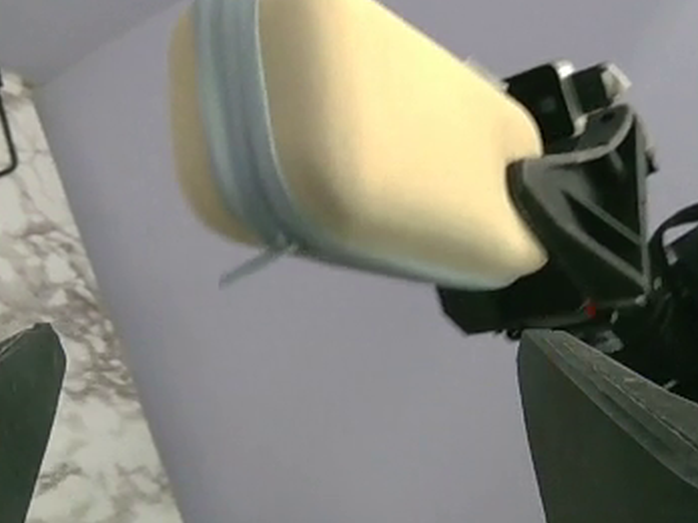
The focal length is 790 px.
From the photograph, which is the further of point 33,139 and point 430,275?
point 33,139

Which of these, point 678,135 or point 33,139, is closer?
point 678,135

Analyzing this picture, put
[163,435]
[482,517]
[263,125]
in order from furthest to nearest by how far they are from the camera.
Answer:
[163,435]
[482,517]
[263,125]

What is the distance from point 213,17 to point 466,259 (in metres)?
0.104

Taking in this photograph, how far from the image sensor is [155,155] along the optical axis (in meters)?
0.996

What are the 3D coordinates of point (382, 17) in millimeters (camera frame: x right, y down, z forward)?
(8, -63, 201)

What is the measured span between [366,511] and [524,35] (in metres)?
0.561

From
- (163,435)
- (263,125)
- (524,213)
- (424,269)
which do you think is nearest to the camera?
(263,125)

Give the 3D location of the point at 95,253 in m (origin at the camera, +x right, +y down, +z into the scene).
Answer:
(-0.325, -0.010, 0.996)

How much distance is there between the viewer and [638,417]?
0.099 meters

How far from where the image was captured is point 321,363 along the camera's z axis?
91.3 cm

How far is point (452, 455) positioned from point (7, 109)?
2.179ft

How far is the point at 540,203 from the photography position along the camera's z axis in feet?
0.897

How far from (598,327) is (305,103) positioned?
0.218 meters

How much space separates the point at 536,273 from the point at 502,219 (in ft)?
0.216

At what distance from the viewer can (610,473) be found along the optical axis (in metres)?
0.105

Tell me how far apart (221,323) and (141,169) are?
0.746 ft

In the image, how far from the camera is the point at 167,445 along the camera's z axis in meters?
0.948

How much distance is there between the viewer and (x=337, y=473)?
89.6cm

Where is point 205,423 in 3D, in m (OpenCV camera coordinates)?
(-0.172, 0.195, 0.940)

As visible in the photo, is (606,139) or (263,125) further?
(606,139)

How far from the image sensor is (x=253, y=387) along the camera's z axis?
3.052ft

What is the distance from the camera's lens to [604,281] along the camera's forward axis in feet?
0.995
